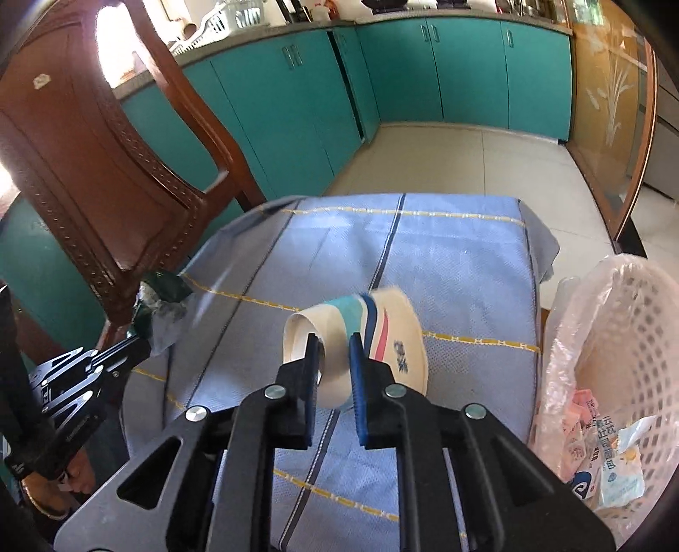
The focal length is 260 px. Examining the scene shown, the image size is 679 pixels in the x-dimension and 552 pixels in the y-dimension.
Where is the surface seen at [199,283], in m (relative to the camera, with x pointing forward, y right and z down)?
(0.334, -0.193, 0.011)

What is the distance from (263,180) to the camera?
0.780 meters

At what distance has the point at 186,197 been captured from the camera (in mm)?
288

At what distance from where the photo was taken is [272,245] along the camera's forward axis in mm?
351

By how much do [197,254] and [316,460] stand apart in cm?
29.5

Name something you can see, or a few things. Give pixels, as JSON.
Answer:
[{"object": "white bag-lined wastebasket", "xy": [637, 340]}, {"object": "squashed paper cup", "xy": [365, 336]}]

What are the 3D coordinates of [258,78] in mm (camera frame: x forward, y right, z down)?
(630, -246, -625)

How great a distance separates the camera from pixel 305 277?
293 millimetres

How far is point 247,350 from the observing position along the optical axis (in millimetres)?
254

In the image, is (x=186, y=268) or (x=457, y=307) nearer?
(x=457, y=307)

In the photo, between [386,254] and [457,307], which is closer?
[457,307]

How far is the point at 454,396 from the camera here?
167 millimetres

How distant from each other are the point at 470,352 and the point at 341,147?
3.899 ft

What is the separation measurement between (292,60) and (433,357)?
103.5 centimetres

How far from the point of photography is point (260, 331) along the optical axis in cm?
26.4

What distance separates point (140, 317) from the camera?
0.503ft

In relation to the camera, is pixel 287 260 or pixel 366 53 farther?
pixel 366 53

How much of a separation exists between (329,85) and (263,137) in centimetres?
50.9
